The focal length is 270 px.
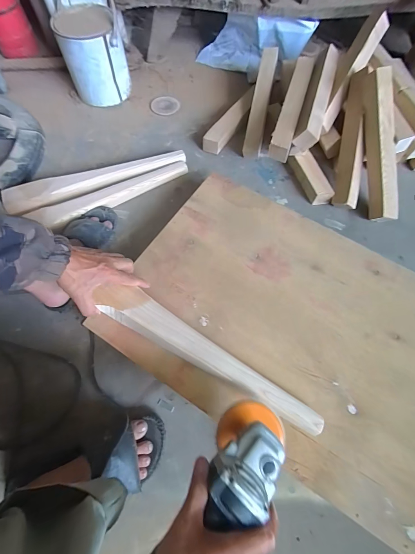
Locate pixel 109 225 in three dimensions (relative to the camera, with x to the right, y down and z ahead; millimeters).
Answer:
(-227, -119, 633)

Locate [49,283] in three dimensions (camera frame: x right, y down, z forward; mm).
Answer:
(-301, 13, 520)

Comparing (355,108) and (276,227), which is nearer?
(276,227)

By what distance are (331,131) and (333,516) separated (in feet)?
2.681

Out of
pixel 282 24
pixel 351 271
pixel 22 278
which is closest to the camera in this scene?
pixel 22 278

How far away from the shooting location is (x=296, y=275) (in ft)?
1.796

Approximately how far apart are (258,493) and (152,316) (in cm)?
27.9

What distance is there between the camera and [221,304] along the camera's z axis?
1.736 feet

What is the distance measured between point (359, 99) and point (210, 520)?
0.859 meters

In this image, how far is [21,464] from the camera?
467mm

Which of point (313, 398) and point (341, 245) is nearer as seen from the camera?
point (313, 398)

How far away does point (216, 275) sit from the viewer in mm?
553

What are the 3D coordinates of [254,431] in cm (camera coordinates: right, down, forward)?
(5.7, 18.5, 32.7)

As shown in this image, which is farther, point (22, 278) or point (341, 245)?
point (341, 245)

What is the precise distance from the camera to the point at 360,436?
43.6 centimetres

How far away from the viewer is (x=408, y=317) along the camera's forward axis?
512 millimetres

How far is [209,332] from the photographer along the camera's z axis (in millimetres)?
507

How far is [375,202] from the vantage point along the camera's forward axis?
26.22 inches

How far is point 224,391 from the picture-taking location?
1.477 feet

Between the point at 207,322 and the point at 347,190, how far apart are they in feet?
1.558

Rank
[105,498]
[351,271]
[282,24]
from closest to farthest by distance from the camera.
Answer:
[105,498] → [351,271] → [282,24]

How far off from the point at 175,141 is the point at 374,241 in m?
0.610

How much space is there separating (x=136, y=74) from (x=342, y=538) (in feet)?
4.246
